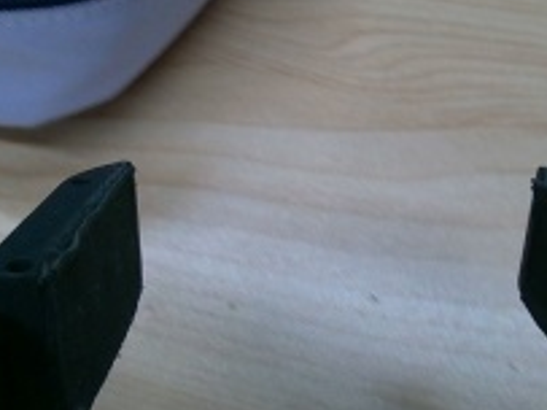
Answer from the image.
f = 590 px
is the camera less than 500 millimeters away from the spot at pixel (429, 1)
Reply YES or NO. YES
How far back from the lens is the spot at pixel (456, 217)? Answer in a sentence. The spot at pixel (456, 217) sits about 149 millimeters away.
is the spot at pixel (198, 36) more distant from the lens than the spot at pixel (437, 165)
Reply YES or NO. YES
Depth reading at the spot at pixel (216, 298)? Tell me briefly. Looks like 138 millimeters.
Depth of the spot at pixel (171, 227) from the viewer? Tell me briefly. 147 millimeters.
